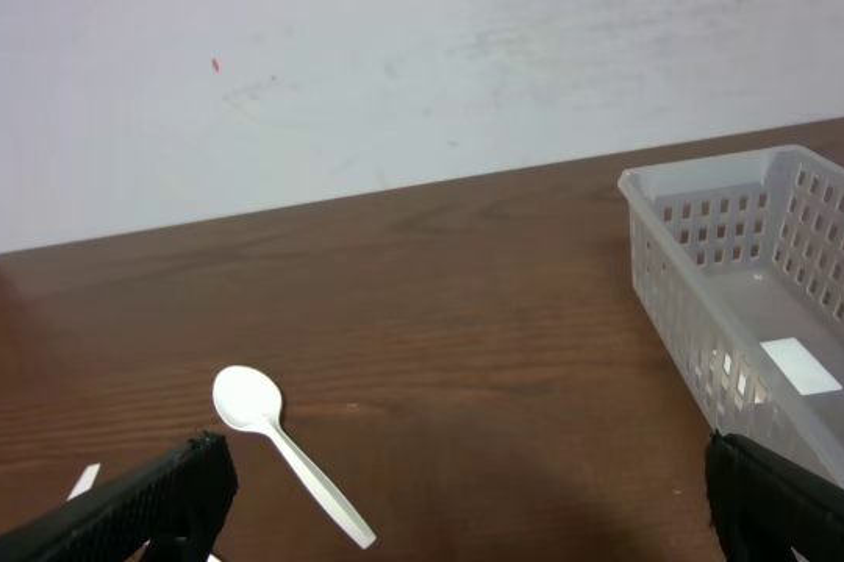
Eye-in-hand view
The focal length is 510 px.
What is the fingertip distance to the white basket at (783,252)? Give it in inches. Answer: 13.9 inches
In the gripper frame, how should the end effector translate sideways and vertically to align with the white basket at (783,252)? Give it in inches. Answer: 9.0 inches right and 2.6 inches down
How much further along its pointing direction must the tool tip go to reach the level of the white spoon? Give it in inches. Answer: 7.7 inches
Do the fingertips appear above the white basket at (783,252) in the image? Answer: no
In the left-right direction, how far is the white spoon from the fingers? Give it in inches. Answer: 5.6 inches left
